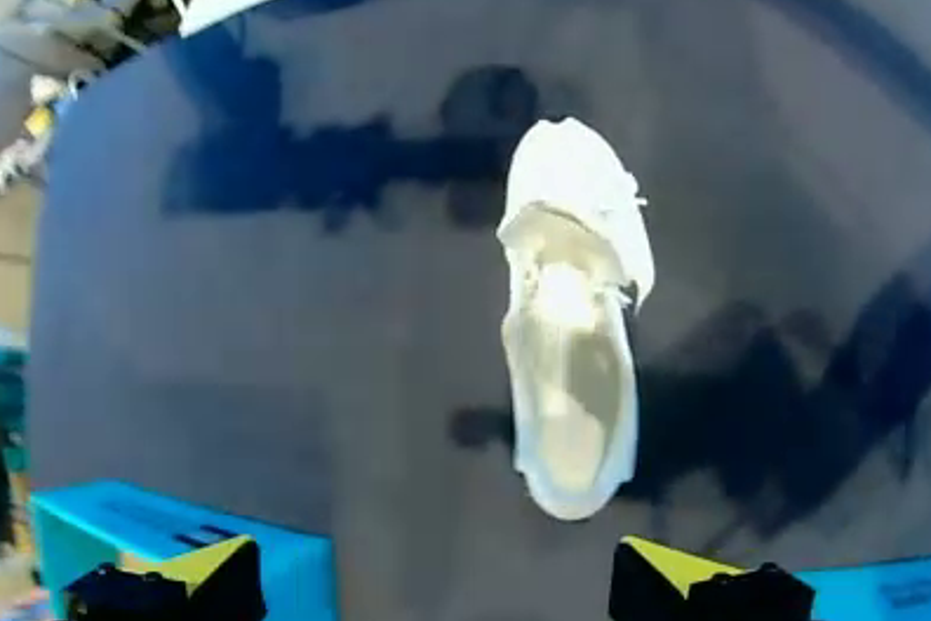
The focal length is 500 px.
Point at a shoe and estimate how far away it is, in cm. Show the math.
Pixel: (567, 349)
Edge pixels: (501, 323), (627, 317)
Size in pixels = √((627 − 501)² + (323 − 317)²) = 126 px
Real size ≈ 7.5 cm
Depth = focal length × real size / size in pixels = 500 × 7.5 / 126 = 29.8 cm
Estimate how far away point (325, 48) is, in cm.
46.7
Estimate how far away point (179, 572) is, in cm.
7.7
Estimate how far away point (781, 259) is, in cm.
33.0
